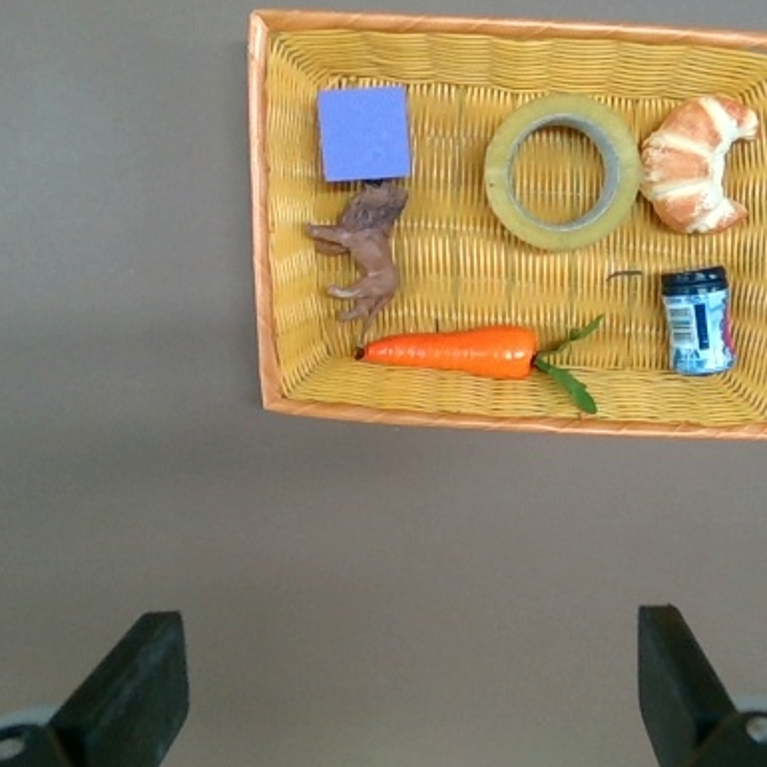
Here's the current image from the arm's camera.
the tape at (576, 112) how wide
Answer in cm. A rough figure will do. 11 cm
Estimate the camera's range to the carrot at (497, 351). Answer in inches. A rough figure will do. 23 in
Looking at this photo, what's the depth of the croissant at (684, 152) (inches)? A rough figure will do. 22 in
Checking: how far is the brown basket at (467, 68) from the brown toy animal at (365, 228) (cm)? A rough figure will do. 14 cm
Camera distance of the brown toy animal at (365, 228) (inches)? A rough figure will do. 23 in
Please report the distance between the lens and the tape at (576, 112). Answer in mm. 541 mm
